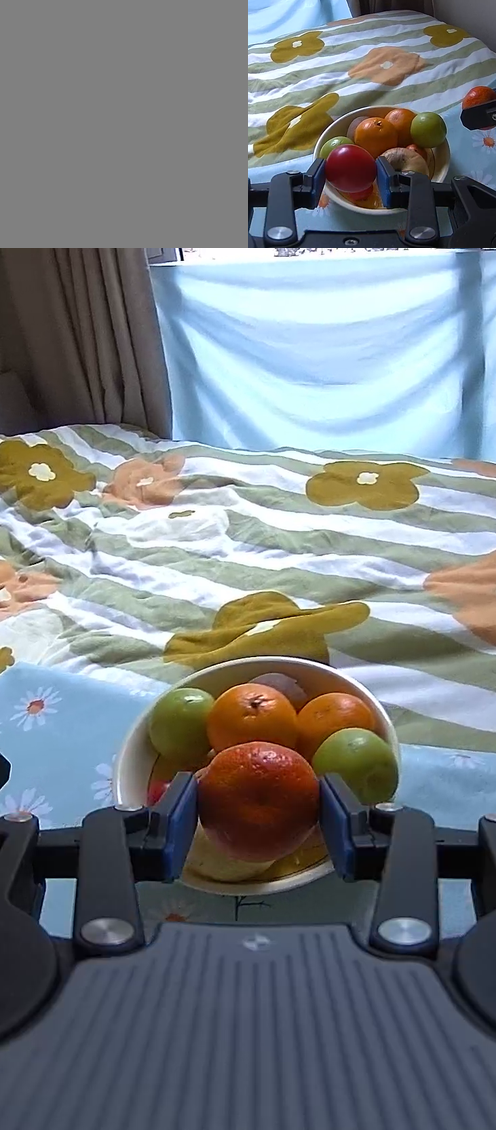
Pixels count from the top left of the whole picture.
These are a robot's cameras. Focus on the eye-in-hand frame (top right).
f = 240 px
Side to side, the width of the red tomato-like fruit seen at (351, 168) is about 3.1 centimetres.
The range from the camera to the red tomato-like fruit seen at (351, 168) is 13.5 centimetres.
